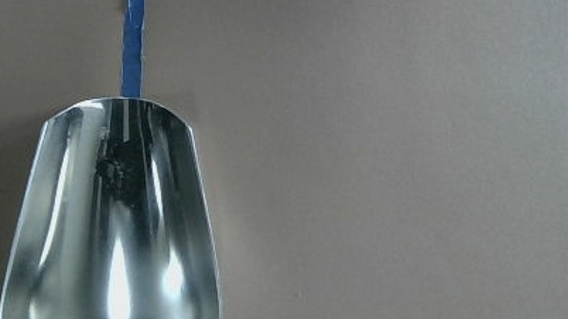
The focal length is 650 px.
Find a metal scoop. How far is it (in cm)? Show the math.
Pixel: (109, 316)
Endpoints: (10, 258), (214, 258)
Apparent size = 214 - 10 = 204 px
Actual size ≈ 9.3 cm
Distance from the camera = focal length × actual size / apparent size = 650 × 9.3 / 204 = 29.6 cm
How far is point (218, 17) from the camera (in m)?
0.331
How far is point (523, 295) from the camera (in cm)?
33.4
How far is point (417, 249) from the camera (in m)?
0.333
